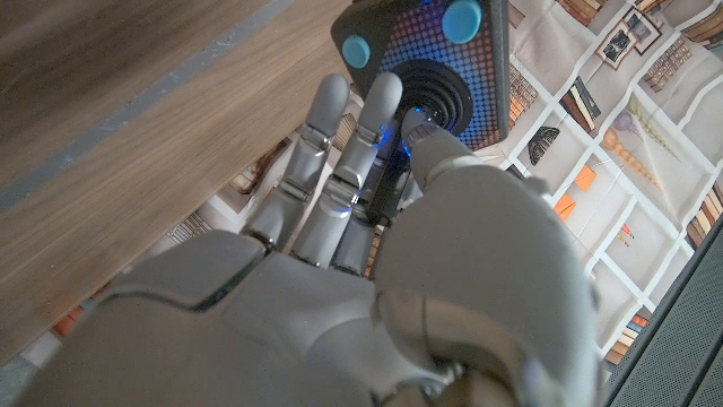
[request] quick q: pixel 539,139 farther from cam than pixel 237,132? True or false?
[reply] True
[request] quick q: pixel 98,179 farther from cam than pixel 559,70? True or false?
[reply] False
[request] quick q: pixel 599,63 farther from cam than pixel 166,110? True or false?
[reply] True
